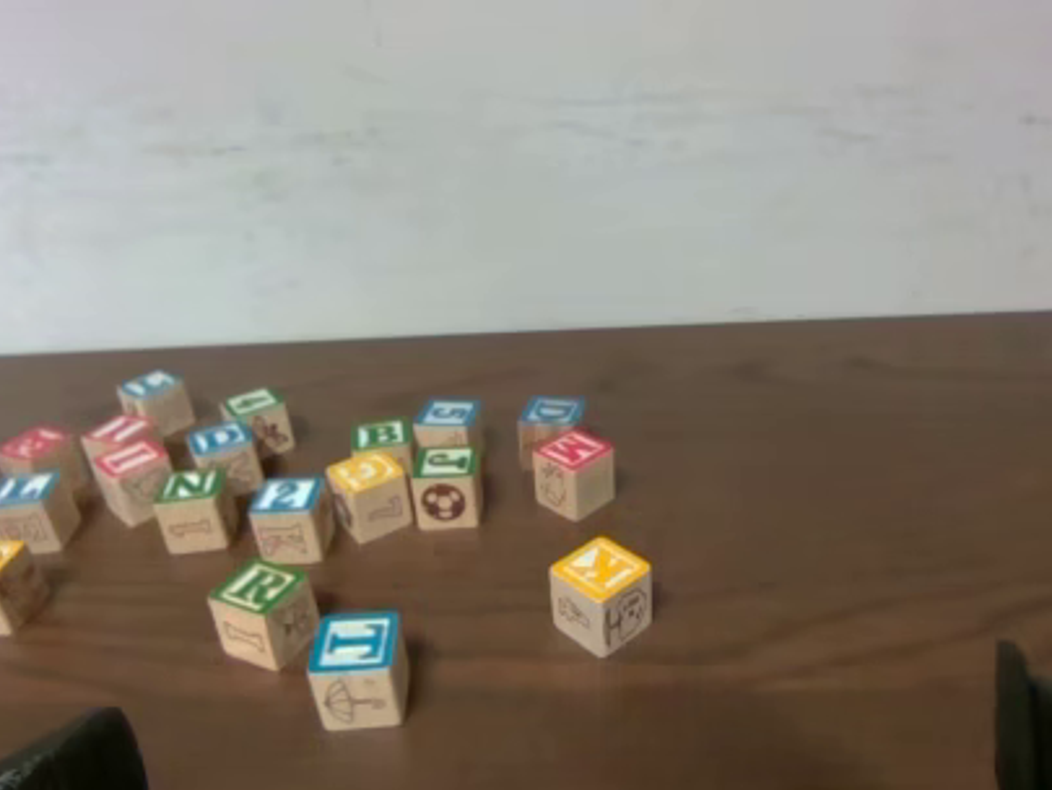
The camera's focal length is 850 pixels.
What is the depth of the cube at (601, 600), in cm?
34.1
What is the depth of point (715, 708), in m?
0.31
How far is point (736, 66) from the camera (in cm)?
53.0
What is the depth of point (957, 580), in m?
0.36
